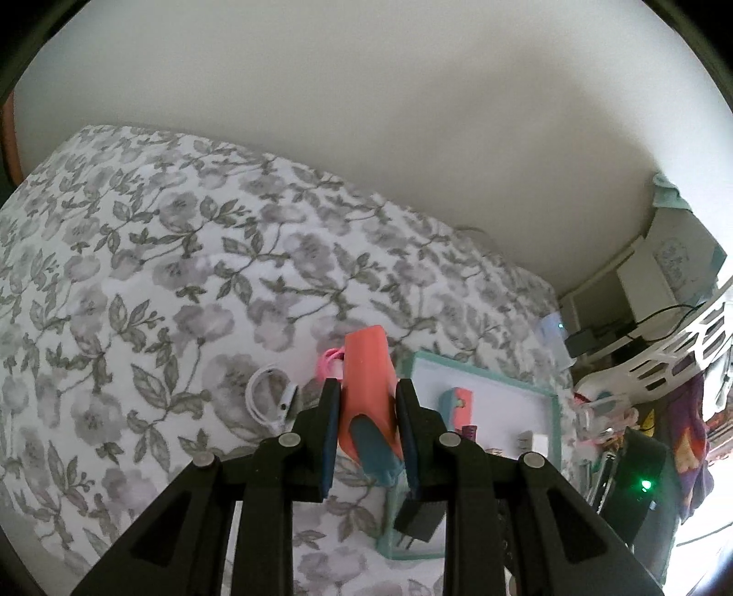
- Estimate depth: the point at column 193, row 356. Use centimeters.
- roughly 24.6 centimeters
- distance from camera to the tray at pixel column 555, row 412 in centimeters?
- roughly 37.2 centimeters
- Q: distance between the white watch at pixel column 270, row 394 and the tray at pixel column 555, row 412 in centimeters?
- roughly 43.3 centimeters
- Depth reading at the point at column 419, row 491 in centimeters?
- roughly 6.6 centimeters
